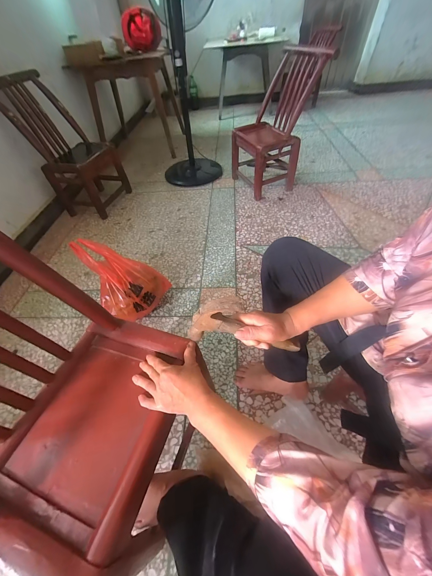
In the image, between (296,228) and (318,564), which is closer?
(318,564)

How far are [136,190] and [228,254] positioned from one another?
3.027ft

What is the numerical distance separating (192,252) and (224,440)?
3.028ft

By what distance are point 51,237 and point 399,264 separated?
1.523m

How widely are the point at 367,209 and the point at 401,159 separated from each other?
678 millimetres

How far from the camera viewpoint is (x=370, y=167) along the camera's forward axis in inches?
59.22

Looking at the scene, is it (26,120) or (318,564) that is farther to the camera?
(26,120)

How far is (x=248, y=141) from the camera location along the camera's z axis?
1.307 meters

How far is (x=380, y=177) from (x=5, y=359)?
1968 mm

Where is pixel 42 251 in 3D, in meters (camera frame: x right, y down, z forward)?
(-0.924, -0.192, 1.178)

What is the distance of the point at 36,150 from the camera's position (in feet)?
3.669

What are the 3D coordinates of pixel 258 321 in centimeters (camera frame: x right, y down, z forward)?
(7.5, 6.1, 39.5)

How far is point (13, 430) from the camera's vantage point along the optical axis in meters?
0.383

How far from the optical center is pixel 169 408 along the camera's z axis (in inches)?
14.92

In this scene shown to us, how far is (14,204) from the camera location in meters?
1.105

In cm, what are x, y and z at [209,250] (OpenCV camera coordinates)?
(-3.3, -18.7, 112.3)

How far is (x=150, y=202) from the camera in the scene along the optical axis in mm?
1435

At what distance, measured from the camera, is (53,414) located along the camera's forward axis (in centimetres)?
41.1

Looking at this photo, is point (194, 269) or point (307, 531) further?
point (194, 269)

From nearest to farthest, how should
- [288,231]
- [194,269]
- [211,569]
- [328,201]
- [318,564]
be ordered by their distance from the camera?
[318,564] < [211,569] < [194,269] < [288,231] < [328,201]

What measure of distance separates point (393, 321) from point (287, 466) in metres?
0.213

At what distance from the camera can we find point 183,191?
58.39 inches

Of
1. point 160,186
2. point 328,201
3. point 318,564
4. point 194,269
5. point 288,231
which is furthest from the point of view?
point 160,186
